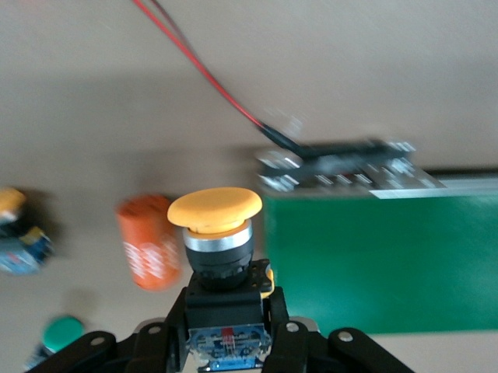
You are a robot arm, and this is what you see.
Q: Say which is more distant from the camera: the dark-green conveyor belt or the green button at <62, 332>.
A: green button
Q: How long does the orange cylinder measure from end to end? Measure in inches. Number only.
A: 3.5
Q: What distance separates the orange cylinder from the camera? Measure in inches. Number only.
A: 10.3
Q: I'd like the distance from the camera to the yellow-capped button at <215, 211>. Measure in inches. Number only.
A: 4.7
Q: Grasp planning: width of the orange cylinder? Measure in inches. Number only.
A: 1.8
